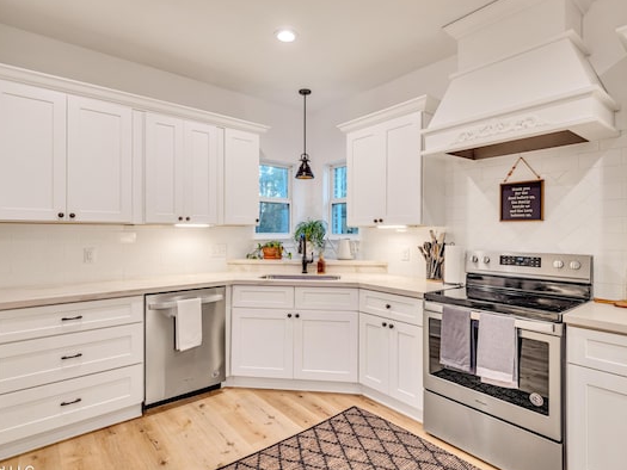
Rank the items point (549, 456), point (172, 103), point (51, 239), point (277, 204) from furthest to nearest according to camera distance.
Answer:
point (277, 204) > point (172, 103) > point (51, 239) > point (549, 456)

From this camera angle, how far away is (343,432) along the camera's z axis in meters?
2.43

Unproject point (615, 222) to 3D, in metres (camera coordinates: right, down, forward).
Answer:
(1.76, -0.07, 2.22)

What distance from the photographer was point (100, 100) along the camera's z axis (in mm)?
2739

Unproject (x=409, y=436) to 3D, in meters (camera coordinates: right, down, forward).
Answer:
(0.61, 1.28, 2.40)

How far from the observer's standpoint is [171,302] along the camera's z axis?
2.74 metres

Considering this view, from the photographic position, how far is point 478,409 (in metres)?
2.17

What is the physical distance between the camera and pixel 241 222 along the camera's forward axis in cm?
355

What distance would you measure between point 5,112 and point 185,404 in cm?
229

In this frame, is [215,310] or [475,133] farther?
[215,310]

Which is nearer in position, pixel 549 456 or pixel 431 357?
pixel 549 456

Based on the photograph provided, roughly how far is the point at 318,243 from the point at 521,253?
6.60 feet

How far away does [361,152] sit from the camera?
132 inches

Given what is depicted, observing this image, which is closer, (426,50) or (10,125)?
(10,125)

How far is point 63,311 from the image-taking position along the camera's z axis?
2.32m

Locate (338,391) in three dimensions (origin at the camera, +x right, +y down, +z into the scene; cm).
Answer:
(20, 127, 304)

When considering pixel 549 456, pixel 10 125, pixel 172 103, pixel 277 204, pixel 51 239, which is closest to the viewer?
pixel 549 456

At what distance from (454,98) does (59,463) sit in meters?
3.30

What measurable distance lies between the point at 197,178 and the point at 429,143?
6.24 ft

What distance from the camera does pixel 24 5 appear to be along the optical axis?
242cm

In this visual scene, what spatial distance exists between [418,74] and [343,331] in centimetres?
231

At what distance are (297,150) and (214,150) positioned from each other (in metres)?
1.24

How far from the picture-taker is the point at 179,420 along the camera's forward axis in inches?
102
